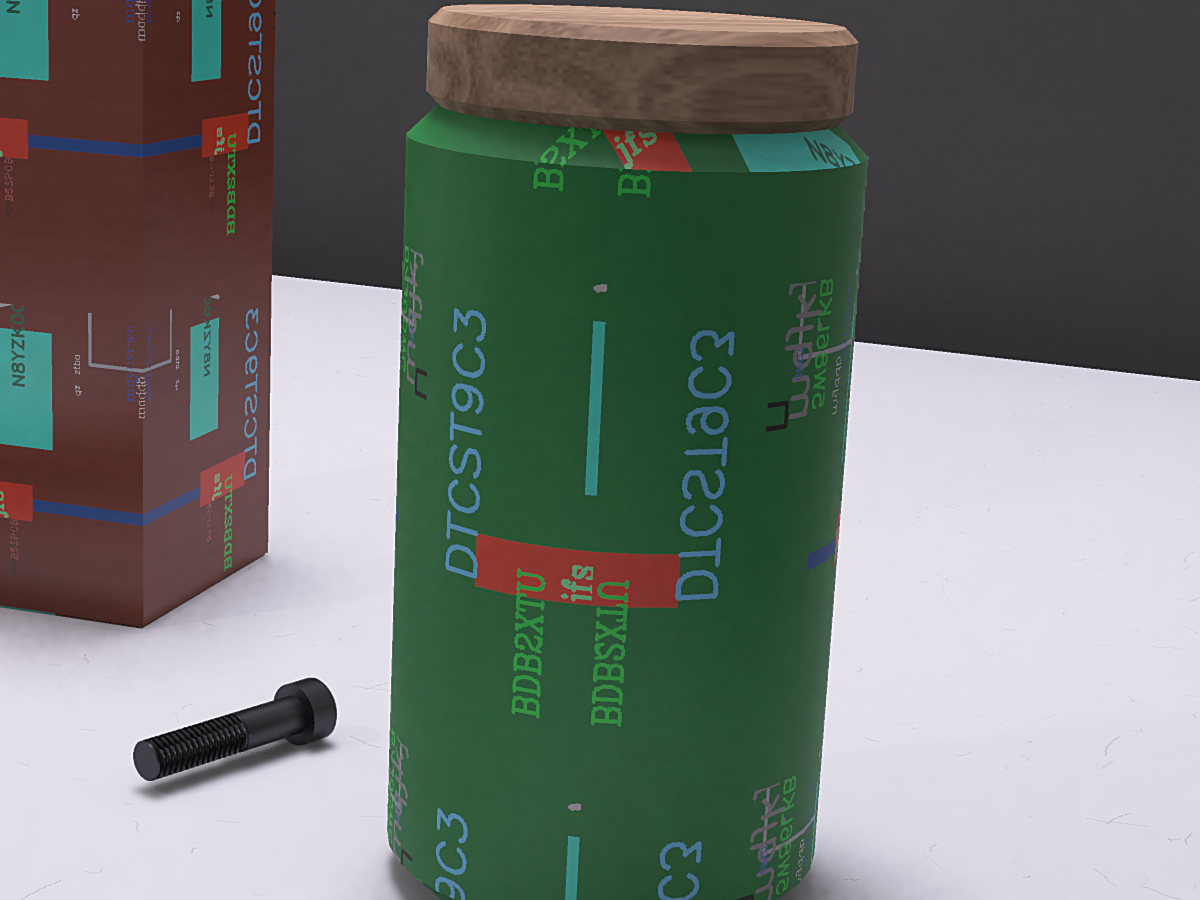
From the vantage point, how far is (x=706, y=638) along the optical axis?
1.115 feet

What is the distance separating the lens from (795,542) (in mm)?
346

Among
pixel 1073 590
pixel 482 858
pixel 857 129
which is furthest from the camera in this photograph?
pixel 857 129

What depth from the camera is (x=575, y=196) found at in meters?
0.322

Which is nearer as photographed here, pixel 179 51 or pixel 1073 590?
pixel 179 51

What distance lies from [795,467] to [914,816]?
0.102 metres

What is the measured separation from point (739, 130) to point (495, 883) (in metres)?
0.125

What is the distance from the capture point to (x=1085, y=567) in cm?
58.3

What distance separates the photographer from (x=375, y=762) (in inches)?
16.82

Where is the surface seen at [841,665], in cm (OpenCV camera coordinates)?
(5.4, 4.9, 49.6)

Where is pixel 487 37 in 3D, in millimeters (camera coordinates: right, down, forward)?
(-17, -61, 328)

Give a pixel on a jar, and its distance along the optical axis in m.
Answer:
[620,451], 0.330 m

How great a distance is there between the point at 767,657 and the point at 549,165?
8.5 cm

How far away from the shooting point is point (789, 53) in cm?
32.6

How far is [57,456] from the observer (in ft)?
1.617

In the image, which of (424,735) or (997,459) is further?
(997,459)

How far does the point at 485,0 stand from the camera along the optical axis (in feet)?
3.157

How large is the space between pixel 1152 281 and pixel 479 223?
1.995 ft
